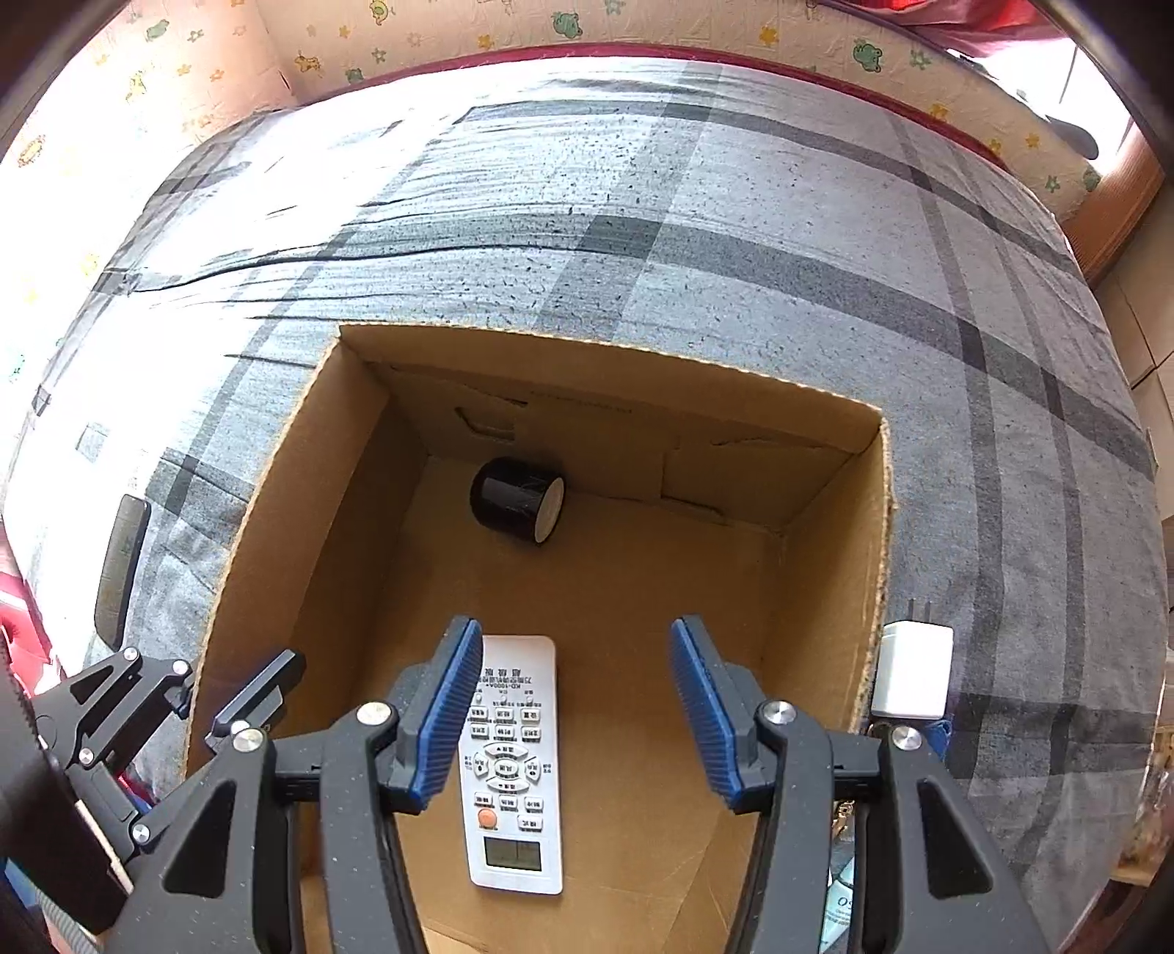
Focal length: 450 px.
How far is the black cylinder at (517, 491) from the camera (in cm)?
21.3
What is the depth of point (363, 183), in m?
0.407
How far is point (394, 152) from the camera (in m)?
0.423
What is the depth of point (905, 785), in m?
0.049
